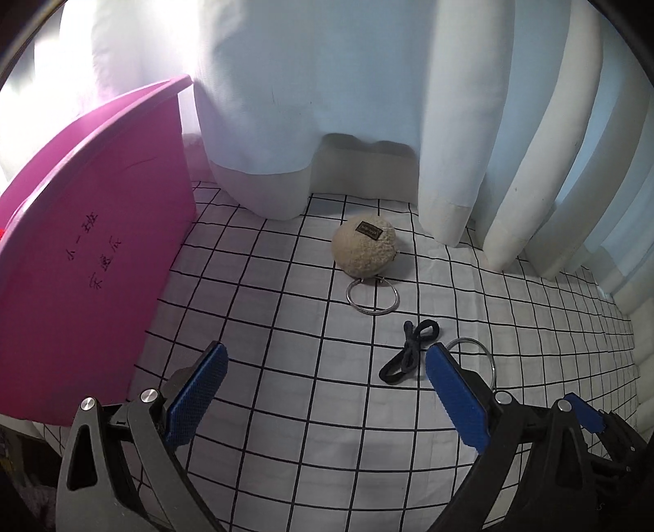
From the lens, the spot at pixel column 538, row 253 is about 0.284 meters away.
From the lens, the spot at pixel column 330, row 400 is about 0.193 meters away.
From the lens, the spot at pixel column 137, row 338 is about 0.188 meters away.
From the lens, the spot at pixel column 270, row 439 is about 0.169 meters away.
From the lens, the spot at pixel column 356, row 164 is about 0.312 meters away.
